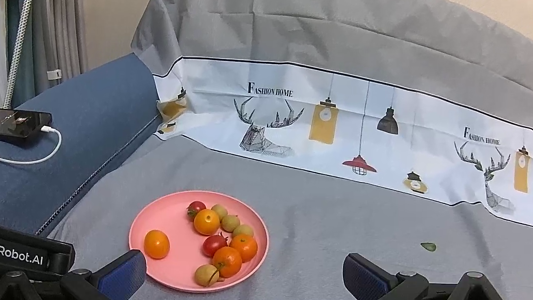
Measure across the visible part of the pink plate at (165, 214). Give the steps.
Actual size ≈ 19.8 cm
Opposite edges: (129, 241), (268, 241)
Size in pixels = 268 - 129 = 139 px
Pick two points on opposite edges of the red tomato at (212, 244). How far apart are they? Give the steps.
Actual size ≈ 3.6 cm
Opposite edges: (203, 252), (223, 236)
Size in pixels = √((223 - 203)² + (252 - 236)²) = 26 px
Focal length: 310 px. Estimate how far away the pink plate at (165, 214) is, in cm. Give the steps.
Distance = focal length · actual size / size in pixels = 310 · 19.8 / 139 = 44.2 cm
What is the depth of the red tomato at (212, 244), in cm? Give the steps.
Distance = focal length · actual size / size in pixels = 310 · 3.6 / 26 = 42.9 cm
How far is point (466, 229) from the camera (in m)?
0.489
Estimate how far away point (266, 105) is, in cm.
74.9
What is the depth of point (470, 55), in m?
0.606
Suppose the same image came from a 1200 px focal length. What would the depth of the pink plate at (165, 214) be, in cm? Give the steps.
Distance = focal length · actual size / size in pixels = 1200 · 19.8 / 139 = 170.9 cm
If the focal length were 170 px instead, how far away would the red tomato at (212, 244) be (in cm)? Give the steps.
Distance = focal length · actual size / size in pixels = 170 · 3.6 / 26 = 23.5 cm
